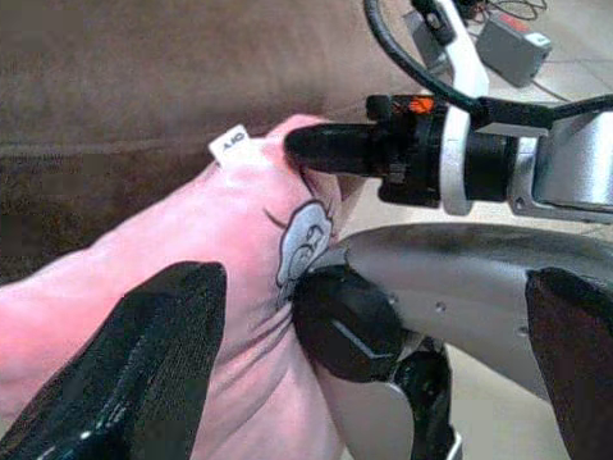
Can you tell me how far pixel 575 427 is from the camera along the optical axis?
3.18 inches

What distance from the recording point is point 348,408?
39.8 centimetres

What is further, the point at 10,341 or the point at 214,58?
the point at 214,58

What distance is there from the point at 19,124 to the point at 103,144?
4.4cm

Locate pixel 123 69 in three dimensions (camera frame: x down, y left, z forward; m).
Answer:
(-0.095, 0.109, 0.319)

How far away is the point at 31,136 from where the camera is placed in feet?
0.99

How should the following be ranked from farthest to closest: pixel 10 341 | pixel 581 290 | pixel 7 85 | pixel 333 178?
pixel 333 178 > pixel 7 85 > pixel 10 341 > pixel 581 290

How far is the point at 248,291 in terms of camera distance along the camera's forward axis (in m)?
0.30

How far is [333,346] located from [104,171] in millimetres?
183

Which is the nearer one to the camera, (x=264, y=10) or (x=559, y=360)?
(x=559, y=360)

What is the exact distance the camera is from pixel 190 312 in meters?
0.08

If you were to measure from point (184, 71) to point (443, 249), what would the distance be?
0.640ft

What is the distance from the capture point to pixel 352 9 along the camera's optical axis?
1.412 ft

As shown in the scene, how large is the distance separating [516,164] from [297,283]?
0.16m

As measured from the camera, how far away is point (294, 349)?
0.37 meters

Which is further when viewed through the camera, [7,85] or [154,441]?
[7,85]

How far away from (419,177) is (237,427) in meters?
0.20

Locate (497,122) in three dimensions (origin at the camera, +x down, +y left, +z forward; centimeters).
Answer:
(-4.7, -8.4, 22.4)

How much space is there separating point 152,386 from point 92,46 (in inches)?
11.76

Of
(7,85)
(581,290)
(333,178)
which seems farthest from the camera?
(333,178)

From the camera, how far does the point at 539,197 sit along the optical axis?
248 mm

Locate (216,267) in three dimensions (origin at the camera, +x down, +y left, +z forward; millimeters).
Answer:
(8, 17, 104)

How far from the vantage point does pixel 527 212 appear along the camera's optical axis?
258 mm
